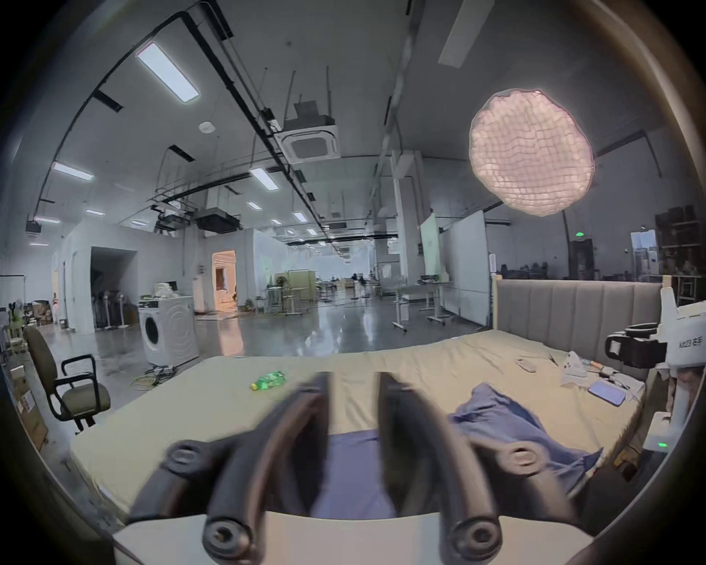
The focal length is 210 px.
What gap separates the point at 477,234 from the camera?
111.20 inches

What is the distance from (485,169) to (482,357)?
122.0 cm

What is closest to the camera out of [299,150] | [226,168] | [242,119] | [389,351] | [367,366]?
[367,366]

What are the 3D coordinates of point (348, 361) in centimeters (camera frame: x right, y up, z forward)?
(-2.9, -42.3, 108.6)

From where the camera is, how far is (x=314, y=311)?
234.69 inches

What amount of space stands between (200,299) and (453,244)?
25.810ft

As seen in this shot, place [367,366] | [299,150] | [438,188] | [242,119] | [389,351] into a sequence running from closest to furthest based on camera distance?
[367,366] < [389,351] < [299,150] < [242,119] < [438,188]

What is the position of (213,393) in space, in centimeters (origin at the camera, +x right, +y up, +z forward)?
(-60.0, -47.5, 69.0)

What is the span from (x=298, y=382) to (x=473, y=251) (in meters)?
3.24

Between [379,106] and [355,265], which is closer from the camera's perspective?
[379,106]

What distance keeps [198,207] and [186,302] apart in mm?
5945

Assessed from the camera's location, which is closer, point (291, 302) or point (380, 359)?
point (380, 359)

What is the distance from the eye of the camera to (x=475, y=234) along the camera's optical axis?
2883 millimetres

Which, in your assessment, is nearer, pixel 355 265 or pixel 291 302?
pixel 291 302

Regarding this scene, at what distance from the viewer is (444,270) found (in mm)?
3967

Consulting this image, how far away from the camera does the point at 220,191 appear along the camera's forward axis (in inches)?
242.02

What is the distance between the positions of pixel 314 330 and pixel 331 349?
1.32m

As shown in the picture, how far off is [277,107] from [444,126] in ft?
14.98

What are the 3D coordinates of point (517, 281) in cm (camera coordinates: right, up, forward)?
(101.9, 1.1, 104.7)

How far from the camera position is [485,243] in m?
2.62

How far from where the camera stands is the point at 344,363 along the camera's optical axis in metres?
1.06

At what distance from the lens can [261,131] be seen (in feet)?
9.19

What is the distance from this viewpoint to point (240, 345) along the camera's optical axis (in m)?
3.06
